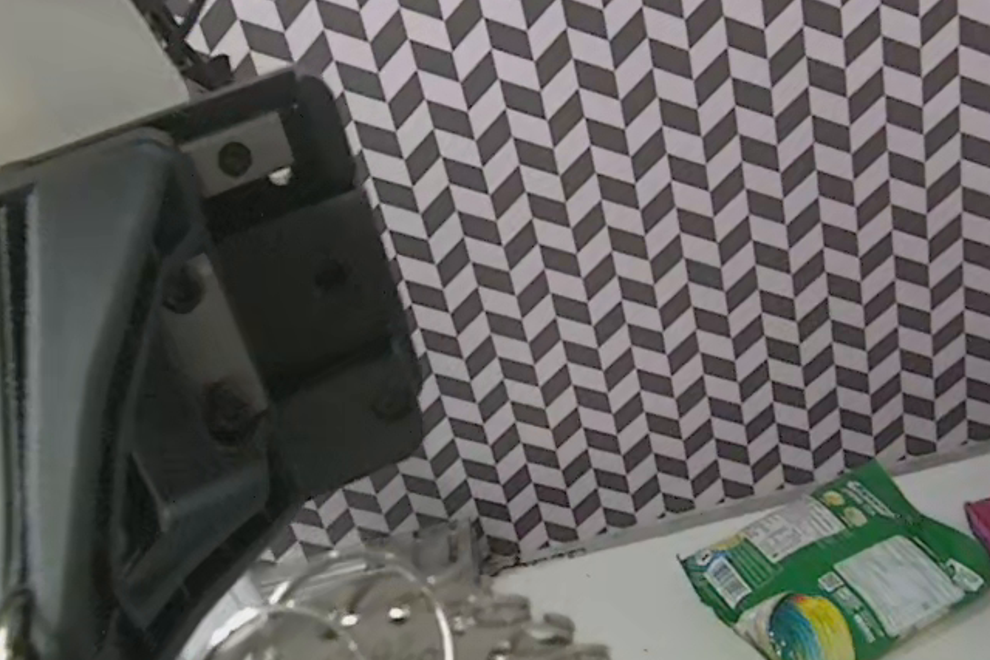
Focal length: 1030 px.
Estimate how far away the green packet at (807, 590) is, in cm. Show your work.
Real size ~ 14.9 cm
Edges: (741, 634), (924, 516)
Size in pixels = sqrt((924 - 741)**2 + (634 - 516)**2) = 218 px
Distance = focal length * real size / size in pixels = 1030 * 14.9 / 218 = 70.4 cm
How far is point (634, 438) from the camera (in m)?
0.75
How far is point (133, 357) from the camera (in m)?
0.13
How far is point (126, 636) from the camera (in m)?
0.12
